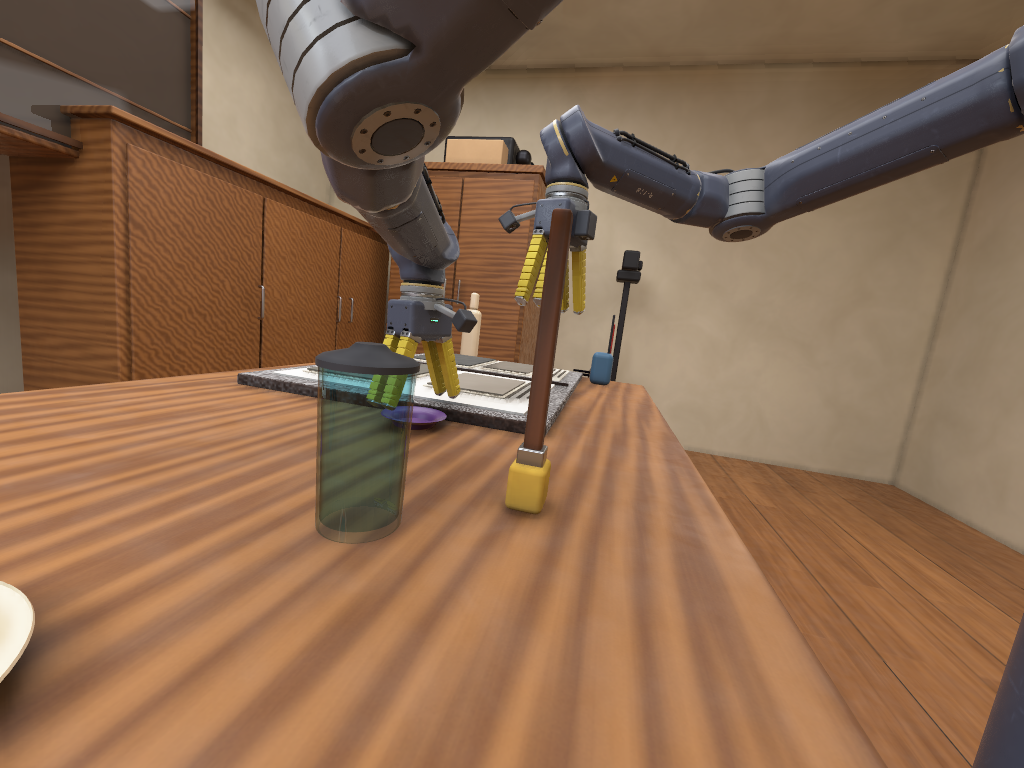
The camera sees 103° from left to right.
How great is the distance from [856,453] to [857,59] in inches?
114.46

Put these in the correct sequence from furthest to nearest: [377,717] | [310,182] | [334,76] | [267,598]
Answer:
[310,182] → [267,598] → [334,76] → [377,717]

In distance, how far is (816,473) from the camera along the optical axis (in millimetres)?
3292

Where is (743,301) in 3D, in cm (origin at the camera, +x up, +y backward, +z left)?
(66.7, -330.3, -187.1)

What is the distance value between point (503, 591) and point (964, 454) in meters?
3.777

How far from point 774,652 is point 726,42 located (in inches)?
156.13

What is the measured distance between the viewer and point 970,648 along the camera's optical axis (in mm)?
1397

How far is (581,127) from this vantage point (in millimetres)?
553

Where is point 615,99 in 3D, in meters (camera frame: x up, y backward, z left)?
(2.328, -3.344, -0.847)

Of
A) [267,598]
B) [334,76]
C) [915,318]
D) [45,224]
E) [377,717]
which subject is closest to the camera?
[377,717]

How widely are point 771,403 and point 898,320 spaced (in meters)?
1.047

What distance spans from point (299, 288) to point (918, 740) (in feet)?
10.378

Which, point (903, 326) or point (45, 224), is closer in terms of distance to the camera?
point (45, 224)

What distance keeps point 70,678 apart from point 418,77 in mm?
335

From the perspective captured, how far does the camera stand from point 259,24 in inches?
120.67

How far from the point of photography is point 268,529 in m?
0.312

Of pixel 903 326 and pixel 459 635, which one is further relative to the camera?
pixel 903 326

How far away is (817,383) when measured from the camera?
325.0 centimetres

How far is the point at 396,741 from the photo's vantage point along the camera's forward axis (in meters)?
0.170

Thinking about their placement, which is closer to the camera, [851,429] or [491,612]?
[491,612]

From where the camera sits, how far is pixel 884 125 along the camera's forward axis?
0.525 meters

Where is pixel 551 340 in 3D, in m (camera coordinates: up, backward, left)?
(0.040, -0.372, -0.036)

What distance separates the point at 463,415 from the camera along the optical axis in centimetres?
68.0
